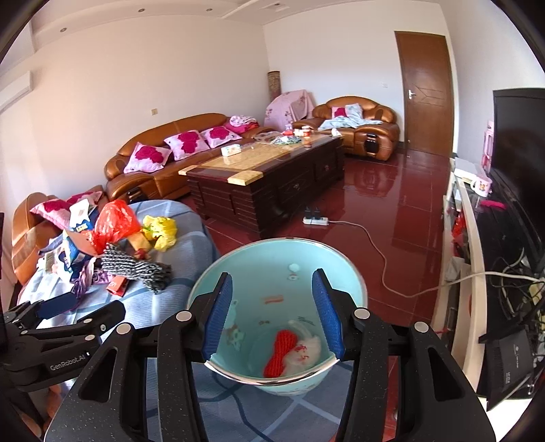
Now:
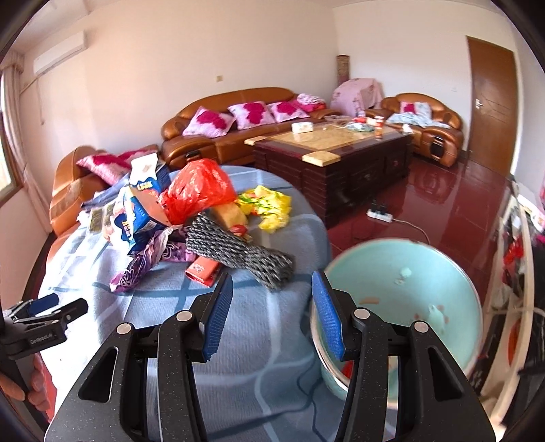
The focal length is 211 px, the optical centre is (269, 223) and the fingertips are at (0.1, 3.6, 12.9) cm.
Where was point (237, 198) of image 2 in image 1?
[141, 227]
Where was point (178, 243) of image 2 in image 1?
[101, 268]
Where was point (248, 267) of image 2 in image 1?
[139, 277]
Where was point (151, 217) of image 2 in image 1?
[80, 250]
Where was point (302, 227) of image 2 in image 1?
[187, 243]
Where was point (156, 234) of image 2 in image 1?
[86, 263]
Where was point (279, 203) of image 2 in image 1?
[161, 226]
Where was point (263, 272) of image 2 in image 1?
[146, 279]
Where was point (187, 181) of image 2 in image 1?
[105, 220]
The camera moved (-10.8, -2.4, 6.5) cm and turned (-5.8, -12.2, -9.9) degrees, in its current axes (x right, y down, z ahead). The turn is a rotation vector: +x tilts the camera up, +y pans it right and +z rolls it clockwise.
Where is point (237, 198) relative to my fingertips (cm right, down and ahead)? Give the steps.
Match in image 1: (141, 227)
Lens distortion: too large to triangulate
Estimated depth ≈ 31.9 cm
Right of the camera = (x - centre x) × depth / focal length = (237 - 269) × 31.9 / 211 = -4.8 cm
Down from the camera = (y - centre y) × depth / focal length = (198 - 223) × 31.9 / 211 = -3.8 cm
From the fingertips = (right, down, depth) - fingertips = (-4.8, -3.8, 31.9) - (0.1, 3.6, 12.9) = (-4.9, -7.4, 19.0) cm
Between the fingers? no
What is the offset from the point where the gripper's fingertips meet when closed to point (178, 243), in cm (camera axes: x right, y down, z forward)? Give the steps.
Match in image 1: (101, 268)
Lens distortion: too large to triangulate
Estimated depth ≈ 26.2 cm
Right of the camera ≈ -12.2 cm
Down from the camera ≈ 2.7 cm
From the fingertips = (right, down, depth) - fingertips = (-12.2, 2.7, 26.2) - (0.1, 3.6, 12.9) = (-12.3, -0.9, 13.3) cm
Between the fingers? no
